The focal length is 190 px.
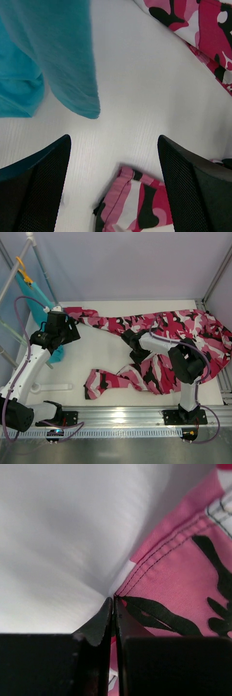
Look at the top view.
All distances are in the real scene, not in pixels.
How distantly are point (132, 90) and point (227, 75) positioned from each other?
20.4 cm

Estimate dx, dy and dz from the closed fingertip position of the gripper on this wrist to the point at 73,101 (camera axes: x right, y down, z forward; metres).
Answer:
(-0.035, -0.032, 0.013)

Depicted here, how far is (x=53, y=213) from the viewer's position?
111mm

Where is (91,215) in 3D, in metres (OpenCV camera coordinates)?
(-0.048, 0.195, 0.367)

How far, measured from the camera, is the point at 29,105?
0.306 metres

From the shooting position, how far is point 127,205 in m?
0.372

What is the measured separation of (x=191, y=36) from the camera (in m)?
0.351

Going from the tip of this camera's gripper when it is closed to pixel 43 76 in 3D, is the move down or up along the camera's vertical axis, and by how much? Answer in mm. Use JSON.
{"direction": "up", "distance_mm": 84}

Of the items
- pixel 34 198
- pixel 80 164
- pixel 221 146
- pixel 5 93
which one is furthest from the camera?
pixel 221 146

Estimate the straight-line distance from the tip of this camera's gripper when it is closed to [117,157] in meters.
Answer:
0.228

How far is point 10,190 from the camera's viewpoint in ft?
0.215

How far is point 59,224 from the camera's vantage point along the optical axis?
355 millimetres

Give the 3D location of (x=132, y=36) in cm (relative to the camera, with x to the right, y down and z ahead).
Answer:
(3.1, -14.8, 35.5)

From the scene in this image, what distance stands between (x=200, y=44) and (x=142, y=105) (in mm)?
157

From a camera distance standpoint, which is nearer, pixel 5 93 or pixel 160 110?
pixel 5 93

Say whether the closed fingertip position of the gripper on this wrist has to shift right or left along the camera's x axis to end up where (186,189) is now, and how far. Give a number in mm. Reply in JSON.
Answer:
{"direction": "right", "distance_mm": 37}

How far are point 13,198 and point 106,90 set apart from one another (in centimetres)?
29.6

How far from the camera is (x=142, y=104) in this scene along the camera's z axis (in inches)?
14.57

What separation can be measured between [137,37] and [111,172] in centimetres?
26.3

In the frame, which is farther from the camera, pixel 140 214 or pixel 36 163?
pixel 140 214

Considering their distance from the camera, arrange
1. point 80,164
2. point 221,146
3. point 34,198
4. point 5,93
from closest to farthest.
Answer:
point 34,198, point 5,93, point 80,164, point 221,146

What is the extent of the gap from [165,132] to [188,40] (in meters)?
0.183

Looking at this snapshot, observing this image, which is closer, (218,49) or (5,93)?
(5,93)

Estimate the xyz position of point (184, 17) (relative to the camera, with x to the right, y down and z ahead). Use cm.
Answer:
(13.0, -18.7, 35.7)

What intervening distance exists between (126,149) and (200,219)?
0.967 feet

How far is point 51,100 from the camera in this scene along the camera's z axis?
13.13 inches

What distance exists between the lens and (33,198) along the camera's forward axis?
8.3 cm
